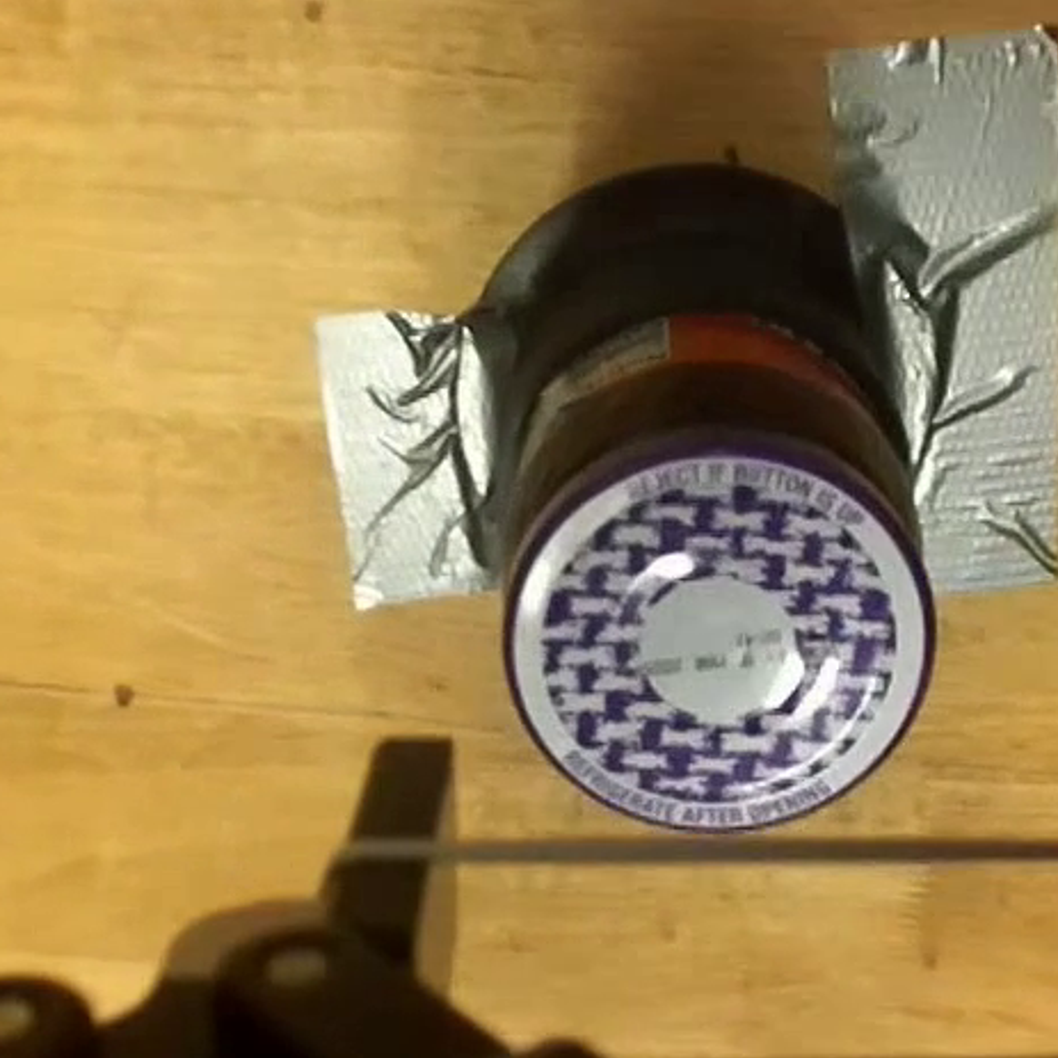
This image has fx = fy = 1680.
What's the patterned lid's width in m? 0.062
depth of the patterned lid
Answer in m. 0.241
